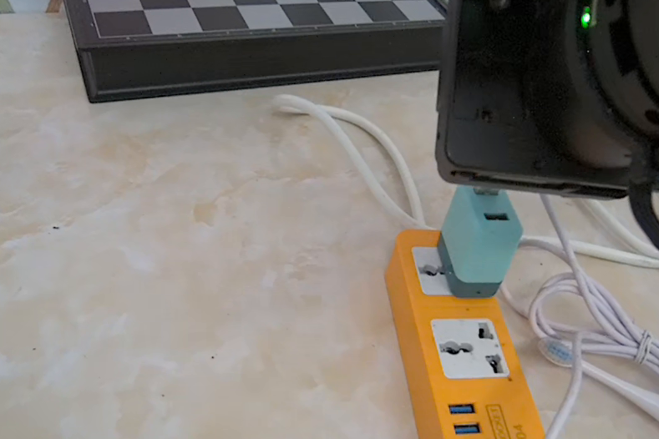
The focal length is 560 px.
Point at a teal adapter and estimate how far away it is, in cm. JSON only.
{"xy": [477, 250], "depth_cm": 27.6}
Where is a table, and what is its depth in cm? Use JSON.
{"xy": [93, 250], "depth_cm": 31.7}
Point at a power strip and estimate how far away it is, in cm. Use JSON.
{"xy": [477, 421], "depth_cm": 25.1}
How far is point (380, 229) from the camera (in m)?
0.366
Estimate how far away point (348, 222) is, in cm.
36.6
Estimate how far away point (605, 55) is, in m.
0.132
